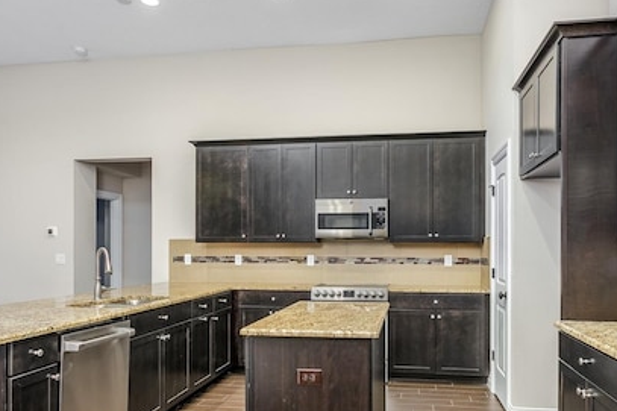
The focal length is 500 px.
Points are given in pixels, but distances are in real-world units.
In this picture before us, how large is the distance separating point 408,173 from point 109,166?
433 centimetres

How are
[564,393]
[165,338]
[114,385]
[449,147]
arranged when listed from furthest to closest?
[449,147]
[165,338]
[114,385]
[564,393]

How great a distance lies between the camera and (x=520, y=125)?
11.8 ft

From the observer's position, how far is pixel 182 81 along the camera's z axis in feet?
20.1

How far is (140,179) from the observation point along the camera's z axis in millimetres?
7786

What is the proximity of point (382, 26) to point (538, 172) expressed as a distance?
2.66 meters

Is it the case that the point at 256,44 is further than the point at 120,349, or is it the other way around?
the point at 256,44

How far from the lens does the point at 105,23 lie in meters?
5.37

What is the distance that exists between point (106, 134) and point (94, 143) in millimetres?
196

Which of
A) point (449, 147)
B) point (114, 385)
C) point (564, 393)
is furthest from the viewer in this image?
point (449, 147)

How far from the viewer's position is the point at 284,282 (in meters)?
5.58

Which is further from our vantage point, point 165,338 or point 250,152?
point 250,152

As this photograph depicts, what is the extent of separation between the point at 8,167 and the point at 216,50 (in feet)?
10.0

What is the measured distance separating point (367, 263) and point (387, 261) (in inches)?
8.6

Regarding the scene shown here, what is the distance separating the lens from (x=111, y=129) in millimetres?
6281

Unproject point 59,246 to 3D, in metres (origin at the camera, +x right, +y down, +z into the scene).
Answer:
(-3.04, 0.52, 6.32)

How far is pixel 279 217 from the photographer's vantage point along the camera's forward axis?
17.6ft

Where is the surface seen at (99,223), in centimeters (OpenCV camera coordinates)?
(-308, 29, 760)

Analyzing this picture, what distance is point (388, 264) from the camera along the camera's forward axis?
17.5 feet

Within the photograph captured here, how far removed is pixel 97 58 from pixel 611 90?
5682 millimetres

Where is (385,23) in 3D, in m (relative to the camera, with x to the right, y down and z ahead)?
(0.80, -1.84, 5.14)

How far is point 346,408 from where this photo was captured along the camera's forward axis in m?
2.35

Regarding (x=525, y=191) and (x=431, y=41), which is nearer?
(x=525, y=191)
